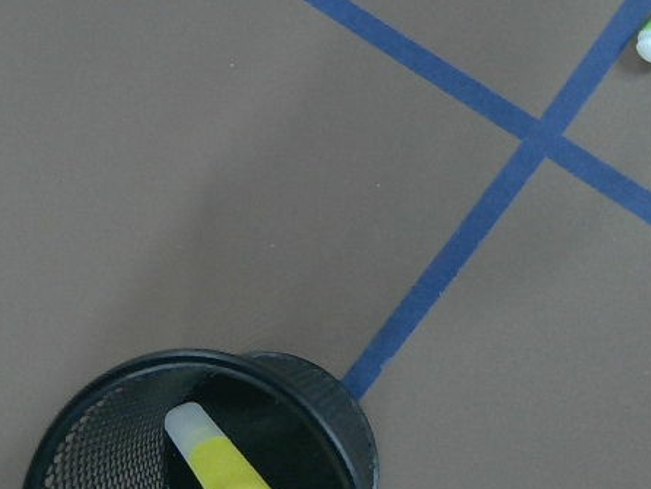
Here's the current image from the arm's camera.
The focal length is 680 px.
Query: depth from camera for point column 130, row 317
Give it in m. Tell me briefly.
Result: The camera sees point column 130, row 317 at a depth of 0.271 m.
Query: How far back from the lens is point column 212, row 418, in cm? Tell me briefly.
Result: The camera sees point column 212, row 418 at a depth of 26.0 cm.
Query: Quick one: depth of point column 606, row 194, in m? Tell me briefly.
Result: The distance from the camera to point column 606, row 194 is 0.255 m.
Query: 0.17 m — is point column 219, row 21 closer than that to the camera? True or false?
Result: false
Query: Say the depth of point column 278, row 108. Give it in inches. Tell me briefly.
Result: Point column 278, row 108 is at a depth of 10.8 in.
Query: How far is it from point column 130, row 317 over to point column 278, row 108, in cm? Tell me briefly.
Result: As the crow flies, point column 130, row 317 to point column 278, row 108 is 10.4 cm.
